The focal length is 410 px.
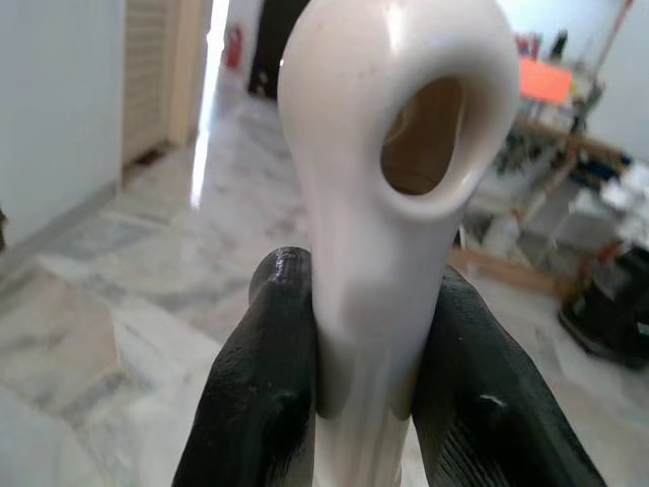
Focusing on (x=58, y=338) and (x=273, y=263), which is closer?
(x=273, y=263)

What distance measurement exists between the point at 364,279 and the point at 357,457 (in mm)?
47

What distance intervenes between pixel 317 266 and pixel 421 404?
0.036m

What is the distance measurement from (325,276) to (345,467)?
1.96 inches

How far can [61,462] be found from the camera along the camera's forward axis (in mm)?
782

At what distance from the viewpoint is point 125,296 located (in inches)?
44.82

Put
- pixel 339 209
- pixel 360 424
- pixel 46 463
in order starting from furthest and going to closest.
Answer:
pixel 46 463
pixel 360 424
pixel 339 209

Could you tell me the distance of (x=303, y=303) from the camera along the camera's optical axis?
0.230 ft

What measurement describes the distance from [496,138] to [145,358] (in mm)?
1077

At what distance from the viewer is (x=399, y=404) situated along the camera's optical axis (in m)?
0.078

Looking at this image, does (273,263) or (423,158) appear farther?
(273,263)

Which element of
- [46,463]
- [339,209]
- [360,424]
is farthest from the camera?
[46,463]

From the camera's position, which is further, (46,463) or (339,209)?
(46,463)

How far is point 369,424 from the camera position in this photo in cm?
7.8

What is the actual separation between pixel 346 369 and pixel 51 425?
0.994m

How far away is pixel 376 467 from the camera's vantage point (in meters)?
0.089

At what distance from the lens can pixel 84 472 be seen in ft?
2.557

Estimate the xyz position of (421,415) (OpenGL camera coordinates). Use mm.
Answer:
(18, -33, -78)

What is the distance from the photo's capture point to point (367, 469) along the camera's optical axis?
0.289 ft

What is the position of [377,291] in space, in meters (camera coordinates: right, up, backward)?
(0.007, -0.007, -0.060)

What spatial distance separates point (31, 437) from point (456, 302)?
1.007m

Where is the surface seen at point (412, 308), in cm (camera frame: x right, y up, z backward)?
(1.3, -1.1, -6.3)

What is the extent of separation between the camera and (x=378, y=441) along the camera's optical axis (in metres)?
0.083
